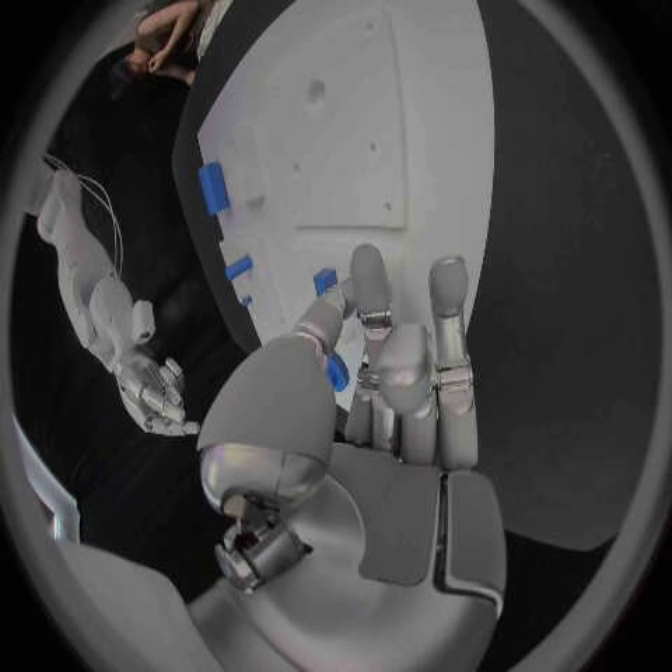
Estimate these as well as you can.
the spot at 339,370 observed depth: 22.2 centimeters.
